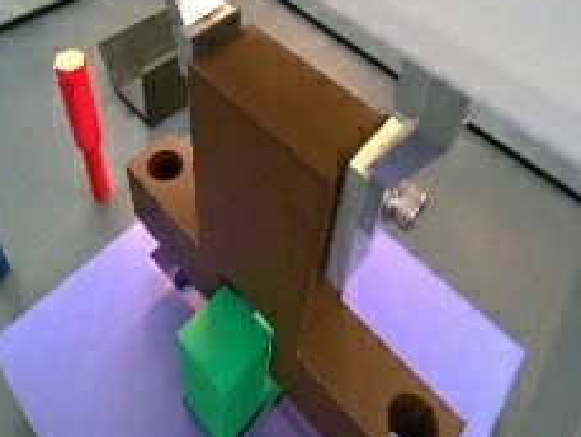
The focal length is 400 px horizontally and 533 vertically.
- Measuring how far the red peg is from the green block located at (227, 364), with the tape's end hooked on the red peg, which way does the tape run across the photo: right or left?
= right
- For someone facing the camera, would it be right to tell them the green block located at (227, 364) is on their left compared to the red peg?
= yes
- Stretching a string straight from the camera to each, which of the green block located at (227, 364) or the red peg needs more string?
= the red peg
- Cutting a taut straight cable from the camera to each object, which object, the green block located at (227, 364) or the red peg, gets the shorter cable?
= the green block
